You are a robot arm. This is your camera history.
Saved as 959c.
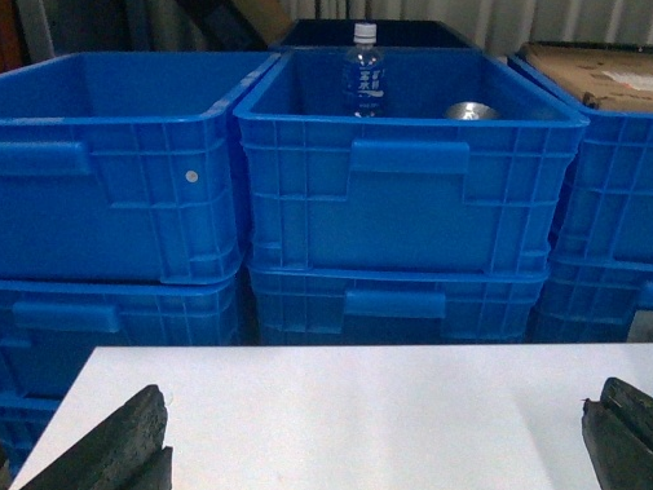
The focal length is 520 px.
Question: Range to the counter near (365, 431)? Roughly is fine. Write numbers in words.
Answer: forty-two centimetres

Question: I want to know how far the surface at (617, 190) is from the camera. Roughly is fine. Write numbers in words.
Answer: fifty-two centimetres

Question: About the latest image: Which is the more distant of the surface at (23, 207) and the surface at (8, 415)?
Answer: the surface at (8, 415)

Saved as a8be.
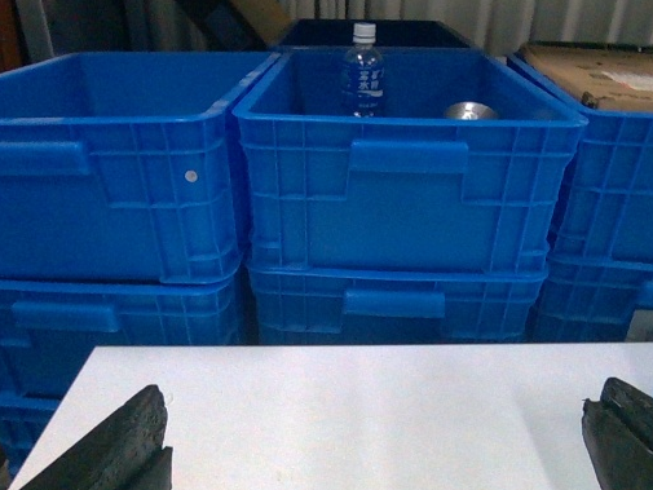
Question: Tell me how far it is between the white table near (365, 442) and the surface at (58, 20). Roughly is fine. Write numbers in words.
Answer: eighty-six centimetres

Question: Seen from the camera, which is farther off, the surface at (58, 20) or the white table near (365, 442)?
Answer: the surface at (58, 20)

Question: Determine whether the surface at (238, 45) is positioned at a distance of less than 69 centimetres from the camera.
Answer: no

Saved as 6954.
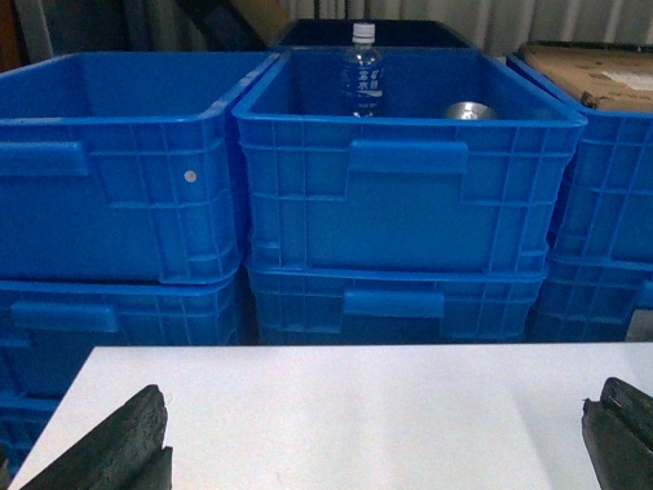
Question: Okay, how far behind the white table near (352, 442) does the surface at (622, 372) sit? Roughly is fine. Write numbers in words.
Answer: seven centimetres

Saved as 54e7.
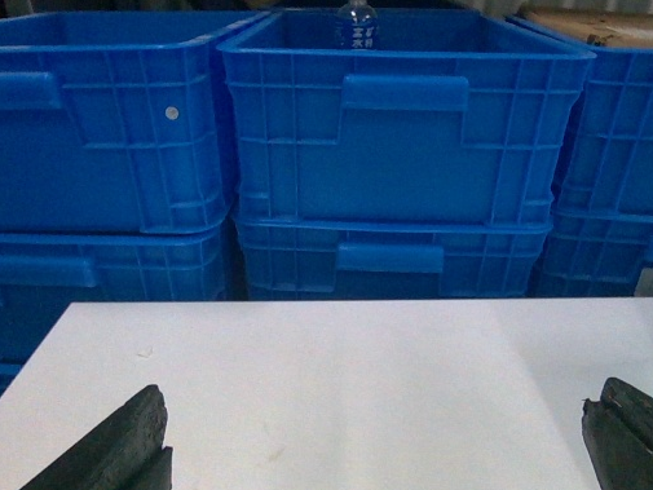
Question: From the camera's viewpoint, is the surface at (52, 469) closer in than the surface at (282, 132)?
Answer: yes

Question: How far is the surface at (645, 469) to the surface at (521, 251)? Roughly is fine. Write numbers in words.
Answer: forty-five centimetres

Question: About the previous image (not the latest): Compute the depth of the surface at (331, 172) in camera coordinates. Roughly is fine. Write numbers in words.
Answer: forty-nine centimetres

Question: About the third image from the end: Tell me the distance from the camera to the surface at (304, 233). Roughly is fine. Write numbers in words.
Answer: fifty-two centimetres

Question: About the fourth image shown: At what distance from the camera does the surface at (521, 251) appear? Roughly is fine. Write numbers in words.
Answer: fifty-one centimetres

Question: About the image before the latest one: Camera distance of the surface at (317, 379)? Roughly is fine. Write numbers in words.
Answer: forty-seven centimetres

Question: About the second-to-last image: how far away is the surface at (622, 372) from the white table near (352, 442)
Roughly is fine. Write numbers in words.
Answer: twenty-seven centimetres

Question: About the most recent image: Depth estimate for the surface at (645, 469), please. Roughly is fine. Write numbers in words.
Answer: eight centimetres

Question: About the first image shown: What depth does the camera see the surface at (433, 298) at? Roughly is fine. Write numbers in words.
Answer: fifty-three centimetres

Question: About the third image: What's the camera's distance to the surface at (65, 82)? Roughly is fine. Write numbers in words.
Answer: seventy-six centimetres

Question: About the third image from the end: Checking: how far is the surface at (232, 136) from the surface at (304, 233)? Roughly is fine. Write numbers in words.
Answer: eleven centimetres

